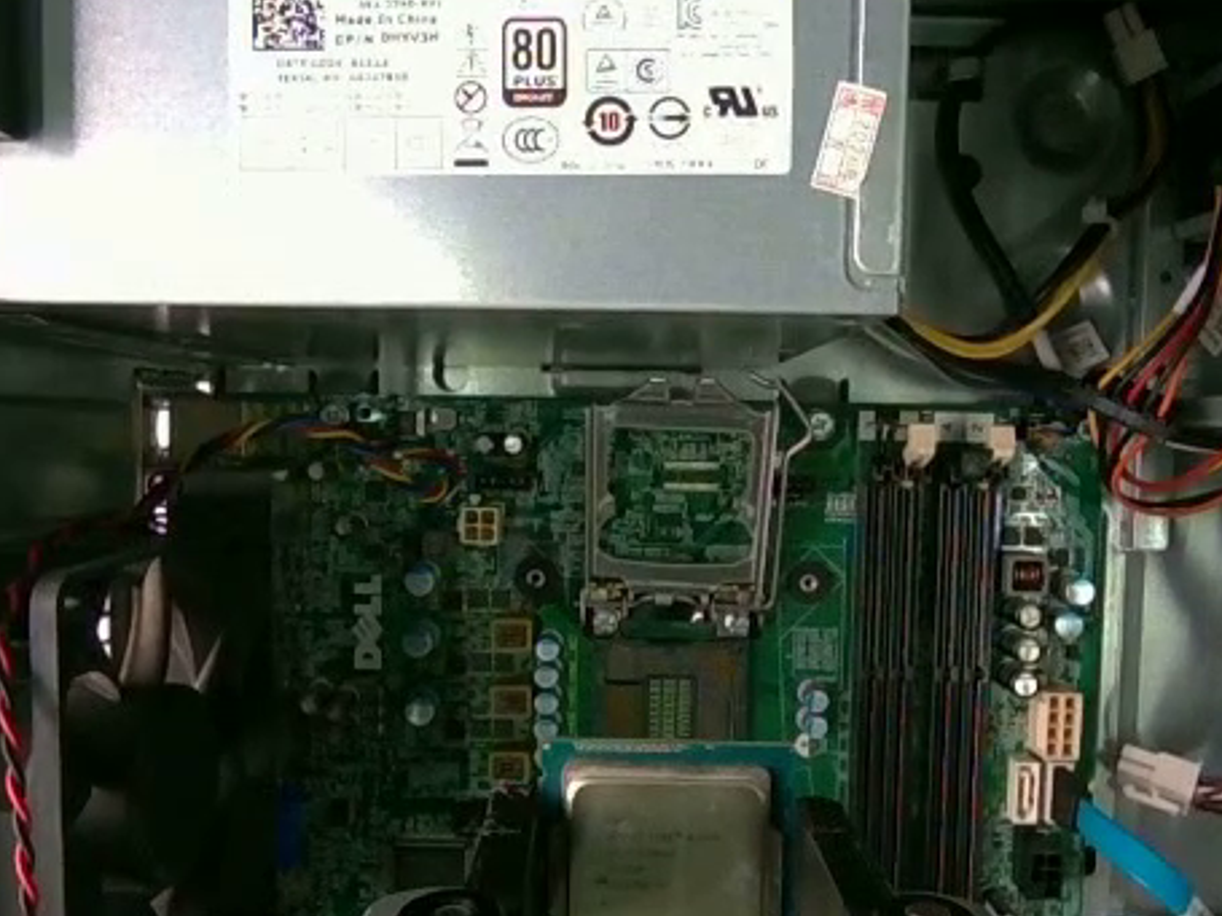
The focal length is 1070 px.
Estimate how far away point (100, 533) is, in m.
0.189
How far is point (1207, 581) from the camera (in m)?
0.308
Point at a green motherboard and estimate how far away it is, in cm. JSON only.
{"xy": [417, 640], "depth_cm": 28.7}
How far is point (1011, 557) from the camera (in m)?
0.285
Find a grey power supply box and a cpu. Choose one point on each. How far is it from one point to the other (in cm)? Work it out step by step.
Grey power supply box: at (444, 73), depth ≈ 14.6 cm
Cpu: at (662, 868), depth ≈ 15.6 cm
Gap across the image ≈ 11.7 cm
Depth gap = 15.6 - 14.6 = 1.0 cm
Distance = √(gap across the image² + depth gap²) = √(11.7² + 1.0²) = 11.7 cm
